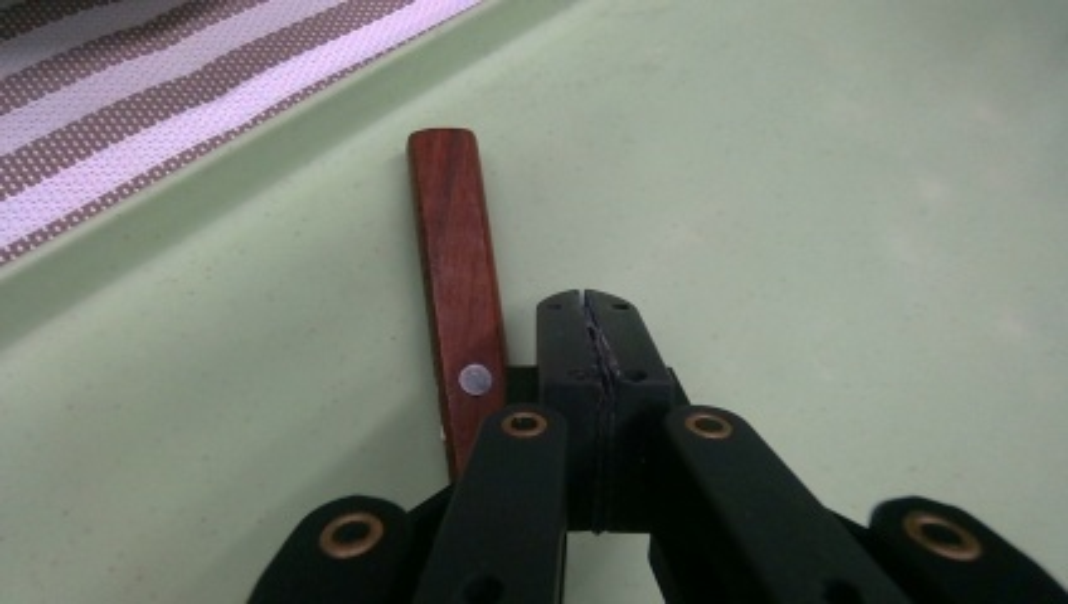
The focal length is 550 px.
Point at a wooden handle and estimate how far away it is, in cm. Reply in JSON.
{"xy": [442, 149], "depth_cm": 12.9}
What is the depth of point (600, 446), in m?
0.08
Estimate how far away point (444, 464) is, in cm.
10.7
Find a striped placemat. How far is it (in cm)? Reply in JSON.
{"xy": [139, 79], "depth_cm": 13.8}
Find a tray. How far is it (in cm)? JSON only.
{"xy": [772, 167], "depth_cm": 15.2}
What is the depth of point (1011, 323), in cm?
14.2
